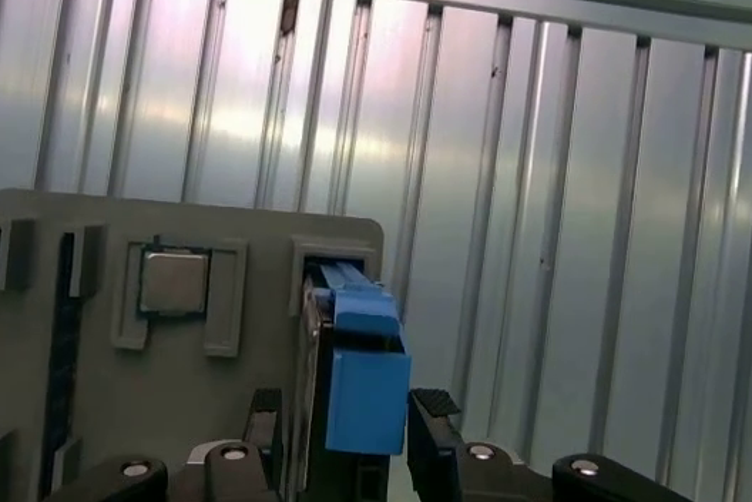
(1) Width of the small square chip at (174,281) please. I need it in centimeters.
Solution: 3.3
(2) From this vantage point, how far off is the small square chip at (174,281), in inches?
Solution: 11.3
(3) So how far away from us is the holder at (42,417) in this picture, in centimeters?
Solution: 26.6
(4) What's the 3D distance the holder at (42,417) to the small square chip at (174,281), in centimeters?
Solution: 8.8
